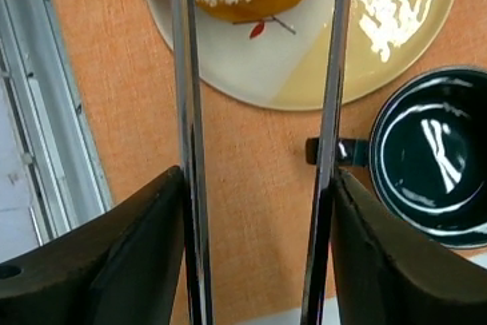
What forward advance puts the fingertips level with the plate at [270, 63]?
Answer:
Approximately 16.4 centimetres
